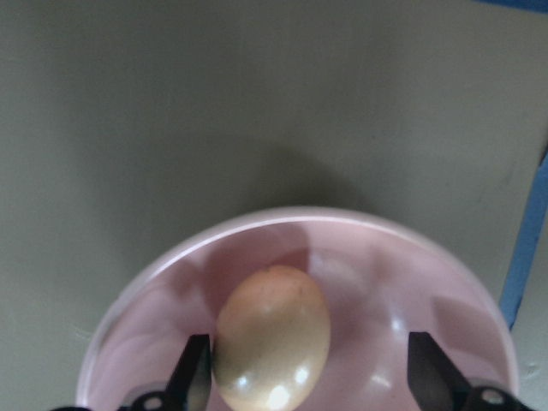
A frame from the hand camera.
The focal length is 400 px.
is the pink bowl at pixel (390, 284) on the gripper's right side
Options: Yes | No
Yes
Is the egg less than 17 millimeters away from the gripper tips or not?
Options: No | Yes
No
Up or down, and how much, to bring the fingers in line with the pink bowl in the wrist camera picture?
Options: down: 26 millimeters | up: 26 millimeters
up: 26 millimeters
